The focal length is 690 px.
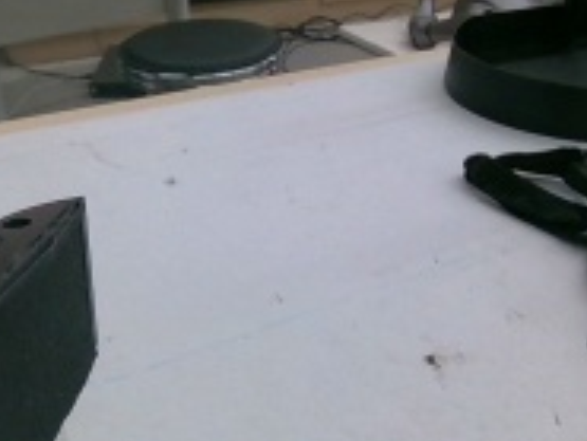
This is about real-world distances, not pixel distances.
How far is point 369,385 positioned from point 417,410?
0.054 feet

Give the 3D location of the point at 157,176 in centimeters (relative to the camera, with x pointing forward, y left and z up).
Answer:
(32.4, 6.5, 2.1)

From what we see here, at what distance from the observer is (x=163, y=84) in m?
1.177

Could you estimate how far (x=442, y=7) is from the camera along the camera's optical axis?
9.817 ft

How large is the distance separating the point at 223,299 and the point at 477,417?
0.307ft

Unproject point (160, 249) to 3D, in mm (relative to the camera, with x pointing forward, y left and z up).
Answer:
(270, 53, -11)

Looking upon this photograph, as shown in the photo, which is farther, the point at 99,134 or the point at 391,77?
the point at 391,77

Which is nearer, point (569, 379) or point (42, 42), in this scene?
point (569, 379)

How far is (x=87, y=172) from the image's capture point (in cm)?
32.6

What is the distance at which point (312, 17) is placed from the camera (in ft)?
9.390

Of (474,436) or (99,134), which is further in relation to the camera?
(99,134)

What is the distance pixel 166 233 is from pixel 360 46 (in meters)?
2.462

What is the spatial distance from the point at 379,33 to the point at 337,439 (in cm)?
267.5

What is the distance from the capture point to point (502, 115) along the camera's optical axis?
0.384 metres

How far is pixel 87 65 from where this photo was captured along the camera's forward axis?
239.7 centimetres

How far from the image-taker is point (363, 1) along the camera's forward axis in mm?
2951

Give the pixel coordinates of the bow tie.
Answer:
[560, 185]

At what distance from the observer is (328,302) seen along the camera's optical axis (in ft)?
0.800
